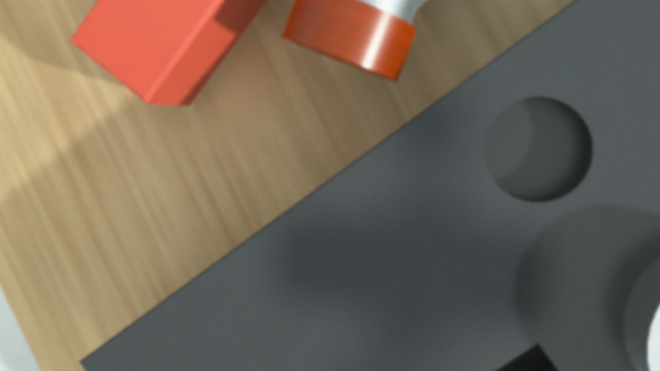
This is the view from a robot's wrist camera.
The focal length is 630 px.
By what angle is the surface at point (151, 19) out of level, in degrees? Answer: 0 deg
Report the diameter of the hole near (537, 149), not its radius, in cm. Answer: 2.3 cm
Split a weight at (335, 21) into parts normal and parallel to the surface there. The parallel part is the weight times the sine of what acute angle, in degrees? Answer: 6 deg
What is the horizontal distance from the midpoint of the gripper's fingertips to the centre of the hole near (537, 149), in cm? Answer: 5.2 cm
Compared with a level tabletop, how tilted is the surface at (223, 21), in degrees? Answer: 90 deg
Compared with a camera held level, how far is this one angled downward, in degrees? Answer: 79 deg
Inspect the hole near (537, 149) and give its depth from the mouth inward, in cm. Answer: 0.8 cm
